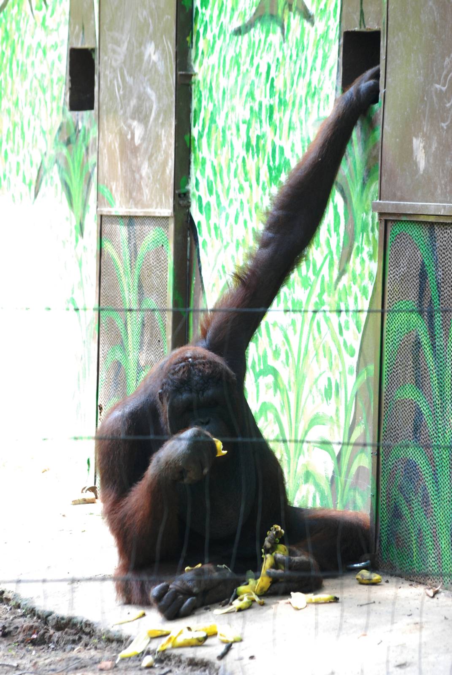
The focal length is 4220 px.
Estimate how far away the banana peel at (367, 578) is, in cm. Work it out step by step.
Endpoints: (356, 574), (381, 583)
Actual size ≈ 7.0 cm
Size in pixels = sqrt((381 - 356)^2 + (583 - 574)^2) = 27 px
Distance from the camera = focal length * actual size / size in pixels = 4220 * 7.0 / 27 = 1094.1 cm
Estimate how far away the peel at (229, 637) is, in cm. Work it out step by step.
Endpoints: (217, 636), (241, 636)
Actual size ≈ 6.5 cm
Size in pixels = 241 - 217 = 24 px
Distance from the camera = focal length * actual size / size in pixels = 4220 * 6.5 / 24 = 1142.9 cm
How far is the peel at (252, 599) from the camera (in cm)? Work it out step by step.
Endpoints: (237, 597), (264, 603)
Actual size ≈ 7.5 cm
Size in pixels = sqrt((264 - 237)^2 + (603 - 597)^2) = 28 px
Distance from the camera = focal length * actual size / size in pixels = 4220 * 7.5 / 28 = 1130.4 cm
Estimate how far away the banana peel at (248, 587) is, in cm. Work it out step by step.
Endpoints: (237, 596), (257, 581)
Actual size ≈ 6.9 cm
Size in pixels = sqrt((257 - 237)^2 + (596 - 581)^2) = 25 px
Distance from the camera = focal length * actual size / size in pixels = 4220 * 6.9 / 25 = 1164.7 cm
